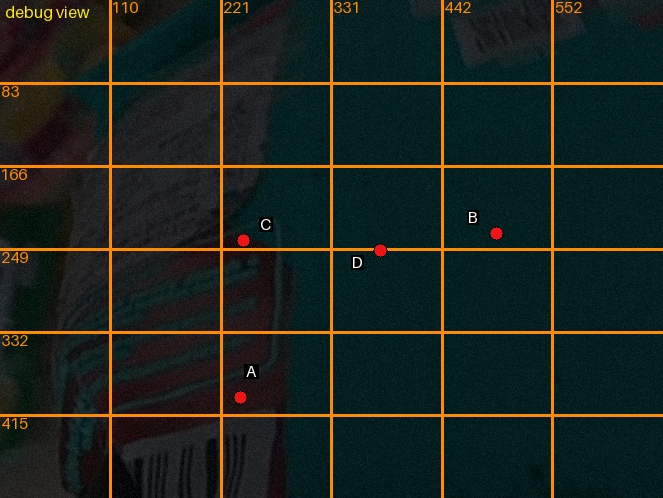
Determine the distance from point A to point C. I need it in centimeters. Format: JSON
{"answer_cm": 2.0}
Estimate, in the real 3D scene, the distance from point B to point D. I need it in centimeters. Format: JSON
{"answer_cm": 1.0}
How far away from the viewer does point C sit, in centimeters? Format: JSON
{"answer_cm": 10.1}
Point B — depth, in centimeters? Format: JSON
{"answer_cm": 9.0}
